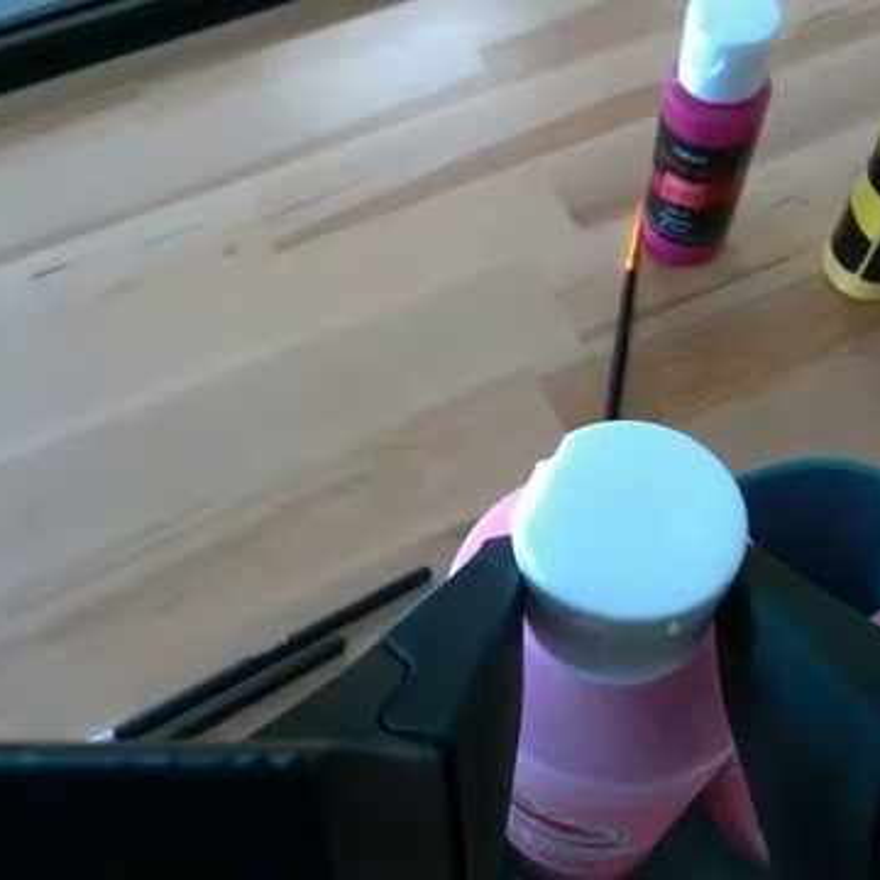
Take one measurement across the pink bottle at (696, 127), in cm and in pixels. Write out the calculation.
Actual span: about 3.0 cm
Edges: (661, 121), (755, 138)
Span in the image = sqrt((755 - 661)^2 + (138 - 121)^2) = 96 px
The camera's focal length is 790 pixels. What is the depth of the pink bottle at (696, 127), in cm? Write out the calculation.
Depth = focal length * actual span / span in the image = 790 * 3.0 / 96 = 24.7 cm
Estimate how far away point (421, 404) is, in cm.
28.5
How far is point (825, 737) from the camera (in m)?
0.068
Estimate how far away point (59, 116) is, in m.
0.344
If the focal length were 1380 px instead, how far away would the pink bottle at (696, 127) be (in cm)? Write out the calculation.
Depth = focal length * actual span / span in the image = 1380 * 3.0 / 96 = 43.1 cm
